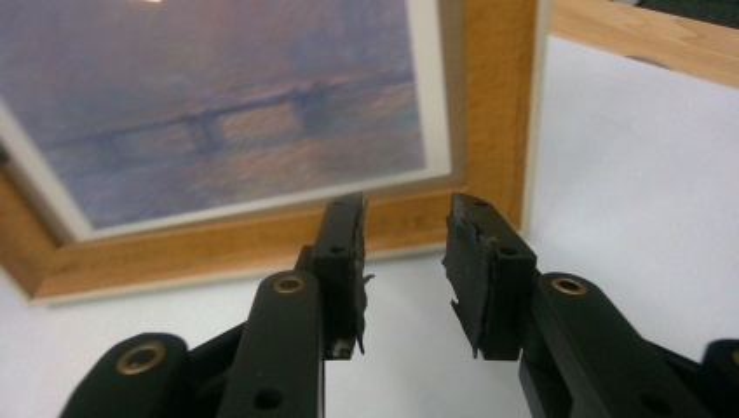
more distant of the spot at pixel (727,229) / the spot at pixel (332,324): the spot at pixel (727,229)
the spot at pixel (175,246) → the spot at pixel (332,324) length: 13.8 centimeters
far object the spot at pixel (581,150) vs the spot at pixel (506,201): the spot at pixel (581,150)
